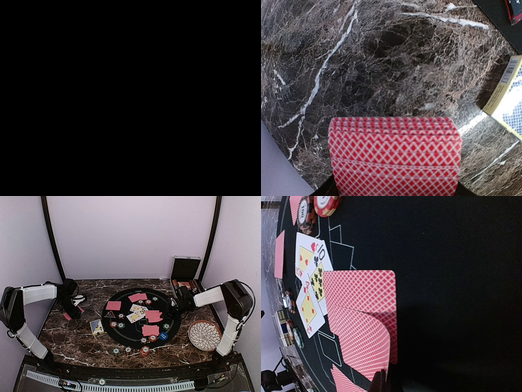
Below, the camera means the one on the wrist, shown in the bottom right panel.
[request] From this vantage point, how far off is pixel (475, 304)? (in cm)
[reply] Roughly 6.3 centimeters.
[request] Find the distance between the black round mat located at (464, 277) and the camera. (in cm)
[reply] Roughly 6.4 centimeters.
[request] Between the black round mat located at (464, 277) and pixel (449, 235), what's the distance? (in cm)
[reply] Roughly 2.0 centimeters.
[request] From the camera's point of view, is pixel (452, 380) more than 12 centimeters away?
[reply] No.
